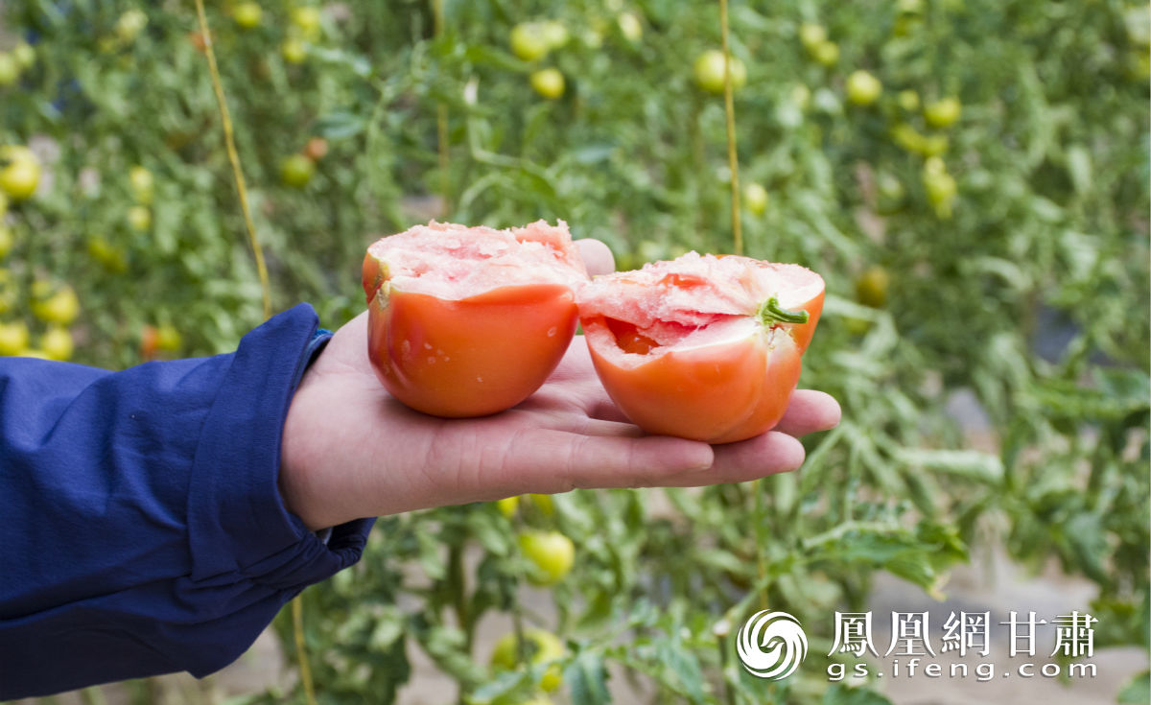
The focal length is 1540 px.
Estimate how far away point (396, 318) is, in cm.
54.2
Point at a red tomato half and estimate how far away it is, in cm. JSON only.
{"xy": [702, 342], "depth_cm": 53.0}
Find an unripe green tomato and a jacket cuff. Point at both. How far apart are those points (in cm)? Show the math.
Unripe green tomato: pixel (533, 653), depth ~ 82.9 cm
Jacket cuff: pixel (252, 470), depth ~ 53.1 cm
Difference across the image ~ 15.0 cm
Depth difference = 82.9 - 53.1 = 29.8 cm
Total distance = sqrt(difference across the image**2 + depth difference**2) = sqrt(15.0**2 + 29.8**2) = 33.4 cm
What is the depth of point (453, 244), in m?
0.59
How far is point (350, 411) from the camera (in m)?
0.56
